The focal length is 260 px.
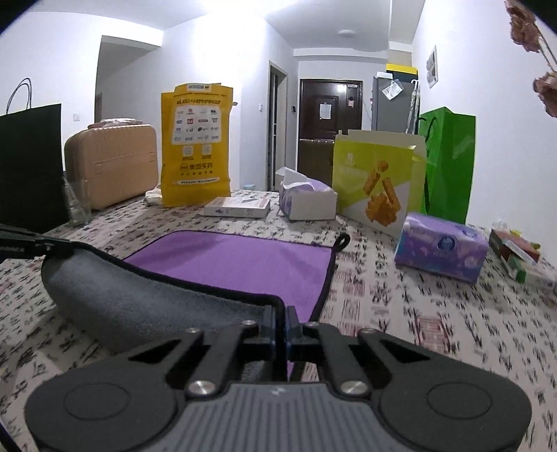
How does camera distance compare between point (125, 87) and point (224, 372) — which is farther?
point (125, 87)

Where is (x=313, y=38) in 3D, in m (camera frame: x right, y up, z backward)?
(0.548, 3.459, -3.139)

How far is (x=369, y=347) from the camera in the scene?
2.92 inches

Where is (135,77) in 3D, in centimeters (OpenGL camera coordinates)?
(-215.0, 258.6, -276.9)

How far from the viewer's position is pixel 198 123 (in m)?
0.525

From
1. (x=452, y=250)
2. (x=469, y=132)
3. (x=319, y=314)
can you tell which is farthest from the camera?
(x=469, y=132)

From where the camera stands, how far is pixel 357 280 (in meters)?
0.311

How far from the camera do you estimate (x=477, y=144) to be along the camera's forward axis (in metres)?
0.896

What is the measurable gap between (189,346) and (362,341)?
0.057 meters

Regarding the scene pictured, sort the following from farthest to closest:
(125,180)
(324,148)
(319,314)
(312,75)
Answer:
1. (312,75)
2. (324,148)
3. (125,180)
4. (319,314)

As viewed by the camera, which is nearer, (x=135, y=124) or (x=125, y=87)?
(x=135, y=124)

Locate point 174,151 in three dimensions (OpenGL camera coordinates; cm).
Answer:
(-24.8, 23.4, -54.4)

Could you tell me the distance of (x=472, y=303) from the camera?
0.839 feet

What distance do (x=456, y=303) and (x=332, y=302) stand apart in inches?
6.39

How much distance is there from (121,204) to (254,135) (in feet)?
9.118

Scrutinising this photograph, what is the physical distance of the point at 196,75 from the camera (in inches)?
100.54

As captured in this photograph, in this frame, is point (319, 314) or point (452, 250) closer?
point (319, 314)

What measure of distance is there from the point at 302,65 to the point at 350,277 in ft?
16.774

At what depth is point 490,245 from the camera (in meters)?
0.434

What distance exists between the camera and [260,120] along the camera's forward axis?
10.429 ft

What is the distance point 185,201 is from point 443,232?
1.857 feet

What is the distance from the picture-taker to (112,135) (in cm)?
55.6

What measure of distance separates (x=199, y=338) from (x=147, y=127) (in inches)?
32.79
